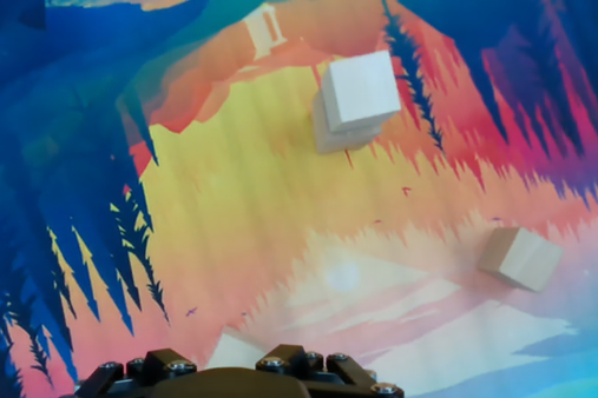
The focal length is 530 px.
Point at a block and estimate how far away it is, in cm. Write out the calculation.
Location: (520, 258)
Endpoints: (508, 283), (532, 233)
Size in the image = sqrt((532 - 508)^2 + (283 - 233)^2) = 55 px
Actual size ≈ 3.3 cm
Distance = focal length * actual size / size in the image = 530 * 3.3 / 55 = 31.8 cm
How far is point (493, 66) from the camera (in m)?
0.352
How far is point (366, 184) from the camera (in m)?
0.352
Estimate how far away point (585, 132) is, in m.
0.352
